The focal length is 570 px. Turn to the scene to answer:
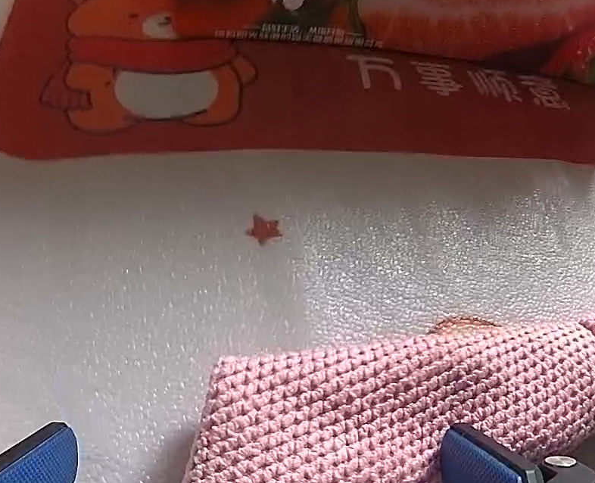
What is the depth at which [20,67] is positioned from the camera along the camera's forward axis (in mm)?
243

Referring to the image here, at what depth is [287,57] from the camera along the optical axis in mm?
277

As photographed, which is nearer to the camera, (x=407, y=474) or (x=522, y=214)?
(x=407, y=474)

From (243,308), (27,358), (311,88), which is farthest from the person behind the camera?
(311,88)

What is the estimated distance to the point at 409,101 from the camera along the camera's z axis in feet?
0.898

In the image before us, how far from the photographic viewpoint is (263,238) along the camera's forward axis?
206 mm

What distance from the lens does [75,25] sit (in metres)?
0.270

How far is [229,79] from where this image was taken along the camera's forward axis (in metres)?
0.259

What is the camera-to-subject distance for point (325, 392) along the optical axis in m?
0.141

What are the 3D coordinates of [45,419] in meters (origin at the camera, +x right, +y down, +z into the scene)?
(-0.075, 0.052, 0.152)

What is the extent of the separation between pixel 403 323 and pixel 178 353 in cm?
7.8

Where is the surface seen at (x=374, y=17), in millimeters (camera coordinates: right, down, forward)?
(41, -116, 276)

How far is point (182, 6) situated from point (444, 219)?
0.159 m

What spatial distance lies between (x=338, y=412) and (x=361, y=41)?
0.697 ft

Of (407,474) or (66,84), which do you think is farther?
(66,84)

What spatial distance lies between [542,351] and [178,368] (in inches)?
4.49

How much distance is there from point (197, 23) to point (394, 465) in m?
0.224

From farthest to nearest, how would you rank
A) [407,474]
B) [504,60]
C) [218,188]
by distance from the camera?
[504,60], [218,188], [407,474]

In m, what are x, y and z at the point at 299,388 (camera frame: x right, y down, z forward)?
(0.001, 0.037, 0.140)

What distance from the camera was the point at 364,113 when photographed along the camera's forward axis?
26.0 centimetres

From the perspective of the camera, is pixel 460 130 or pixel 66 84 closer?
pixel 66 84

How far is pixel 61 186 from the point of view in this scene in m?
0.205

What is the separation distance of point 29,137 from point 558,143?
0.261 m
